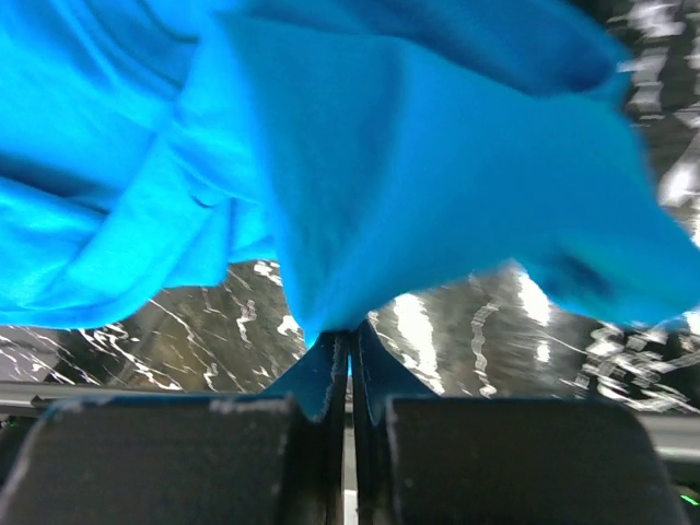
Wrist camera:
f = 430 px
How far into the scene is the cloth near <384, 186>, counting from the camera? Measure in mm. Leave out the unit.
129
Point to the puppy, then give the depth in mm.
Puppy not found
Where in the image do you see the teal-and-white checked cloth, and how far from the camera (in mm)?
Not in the image
